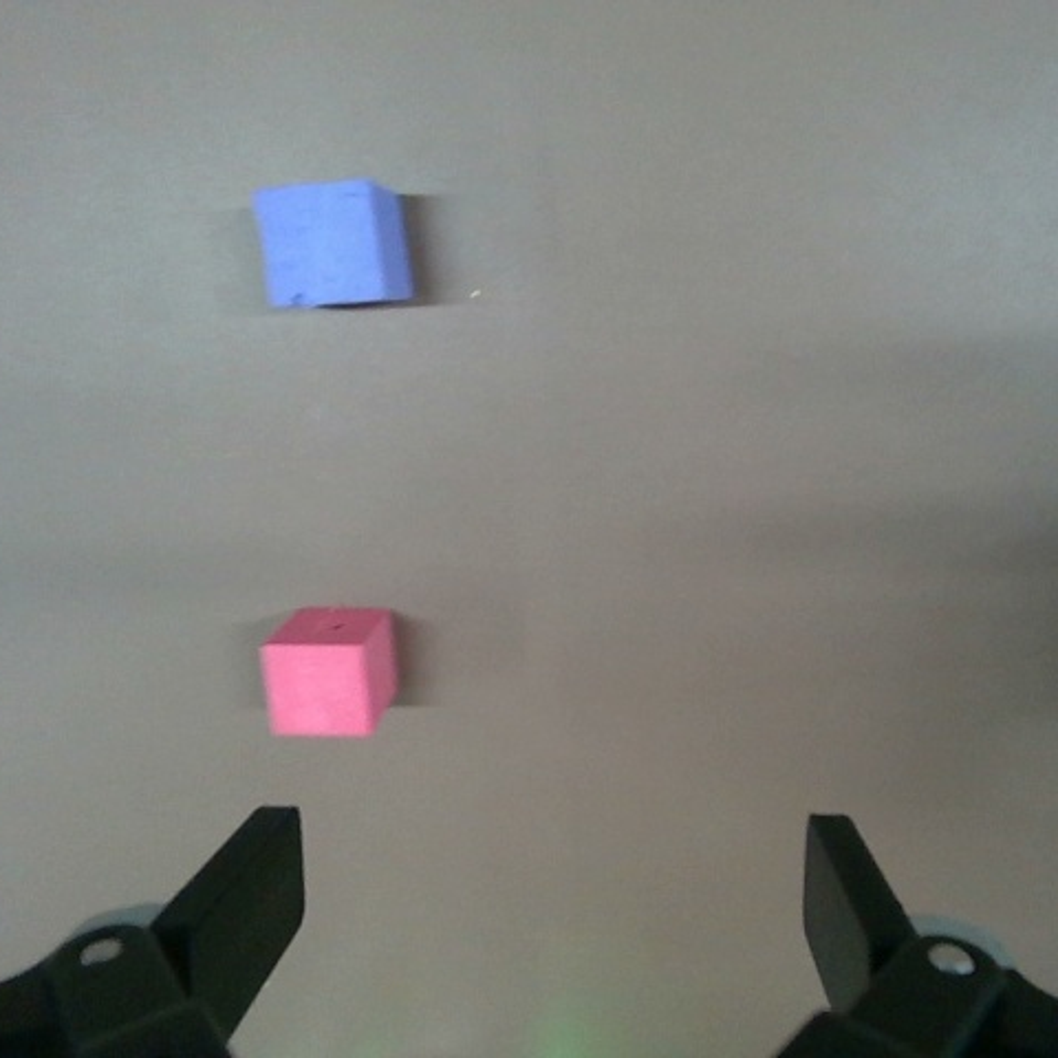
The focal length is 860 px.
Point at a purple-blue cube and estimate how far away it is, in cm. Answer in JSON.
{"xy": [333, 245], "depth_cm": 43.5}
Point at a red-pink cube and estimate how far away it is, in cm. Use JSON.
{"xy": [331, 673], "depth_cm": 50.1}
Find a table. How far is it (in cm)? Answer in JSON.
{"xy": [889, 441], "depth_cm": 51.4}
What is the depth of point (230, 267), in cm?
49.5
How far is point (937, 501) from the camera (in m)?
0.523
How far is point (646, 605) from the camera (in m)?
0.546
